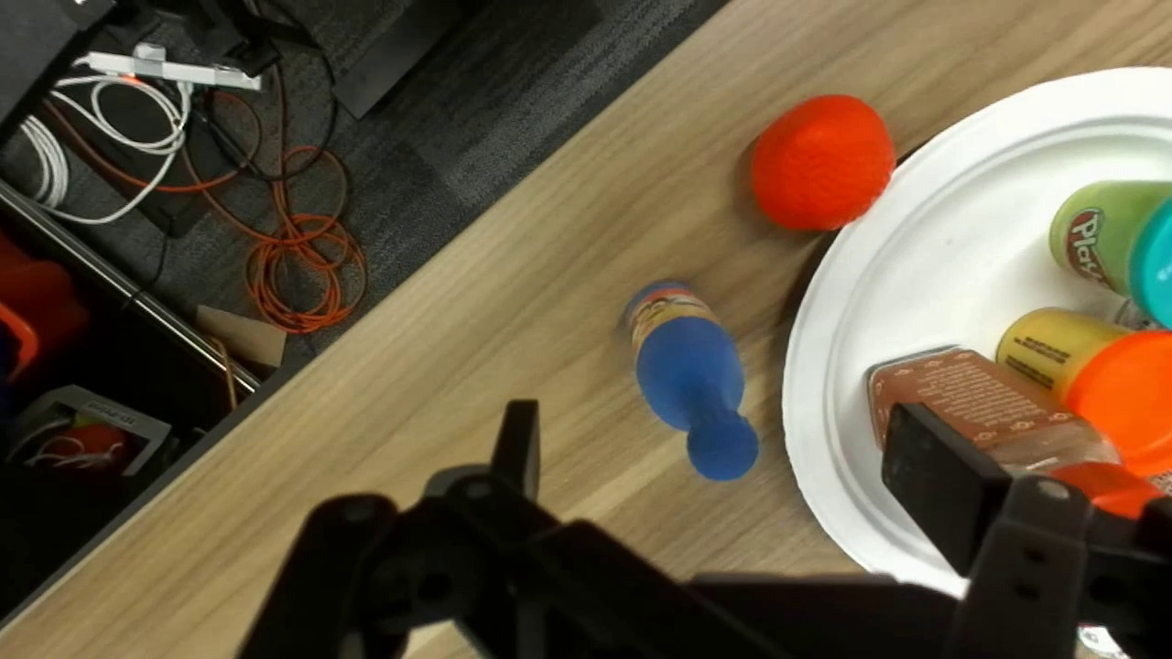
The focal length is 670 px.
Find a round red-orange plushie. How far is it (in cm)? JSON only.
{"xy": [824, 156], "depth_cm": 20.6}
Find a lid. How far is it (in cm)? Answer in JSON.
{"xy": [1121, 387], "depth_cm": 22.1}
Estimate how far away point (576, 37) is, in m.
1.287
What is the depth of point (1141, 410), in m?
0.223
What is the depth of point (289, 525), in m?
0.293
